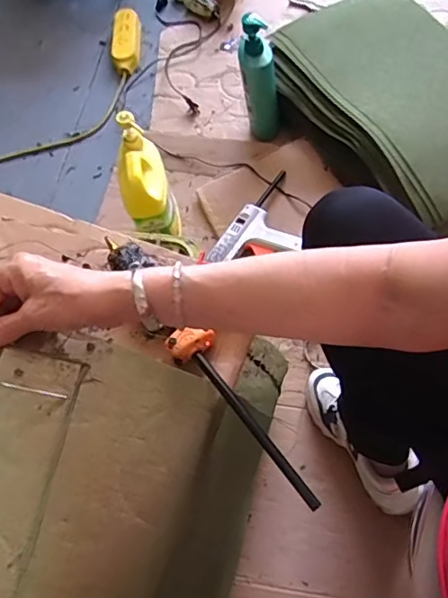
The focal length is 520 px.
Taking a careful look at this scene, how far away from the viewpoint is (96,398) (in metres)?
0.576

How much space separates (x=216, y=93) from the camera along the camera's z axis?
1.215 meters

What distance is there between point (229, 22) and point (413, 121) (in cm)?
62.6

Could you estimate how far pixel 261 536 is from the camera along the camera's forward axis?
788 mm

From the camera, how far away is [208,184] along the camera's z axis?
1082 millimetres

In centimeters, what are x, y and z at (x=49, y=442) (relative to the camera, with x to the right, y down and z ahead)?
(-17.7, 15.1, 56.4)

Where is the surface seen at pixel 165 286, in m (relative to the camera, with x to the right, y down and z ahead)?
(-0.043, -0.009, 0.412)

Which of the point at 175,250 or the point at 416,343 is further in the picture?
the point at 175,250

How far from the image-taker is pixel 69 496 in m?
0.537

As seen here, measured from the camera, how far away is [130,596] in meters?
0.476

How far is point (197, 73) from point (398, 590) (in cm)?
114.3

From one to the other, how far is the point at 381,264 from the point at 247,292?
0.105 meters

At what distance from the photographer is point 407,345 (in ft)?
1.276

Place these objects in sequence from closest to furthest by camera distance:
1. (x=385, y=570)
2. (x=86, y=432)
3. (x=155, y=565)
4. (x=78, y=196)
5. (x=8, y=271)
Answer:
(x=8, y=271), (x=155, y=565), (x=86, y=432), (x=385, y=570), (x=78, y=196)

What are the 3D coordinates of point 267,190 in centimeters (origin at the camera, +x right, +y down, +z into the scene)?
(9.4, -21.8, 105.1)

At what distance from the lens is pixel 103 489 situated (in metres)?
0.531

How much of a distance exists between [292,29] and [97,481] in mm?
944

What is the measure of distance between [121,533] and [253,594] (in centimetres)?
35.8

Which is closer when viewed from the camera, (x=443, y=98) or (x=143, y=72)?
(x=443, y=98)

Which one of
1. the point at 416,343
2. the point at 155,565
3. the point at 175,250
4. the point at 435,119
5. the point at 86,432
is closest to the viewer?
the point at 416,343

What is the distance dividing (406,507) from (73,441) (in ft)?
1.610

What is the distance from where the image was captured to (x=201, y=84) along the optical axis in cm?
123.5
